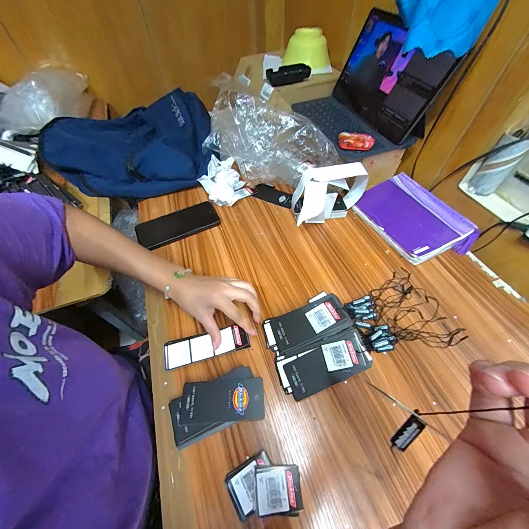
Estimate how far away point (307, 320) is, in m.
0.355
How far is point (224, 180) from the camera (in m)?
0.546
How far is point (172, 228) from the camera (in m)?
0.514
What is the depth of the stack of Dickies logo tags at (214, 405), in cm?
32.2
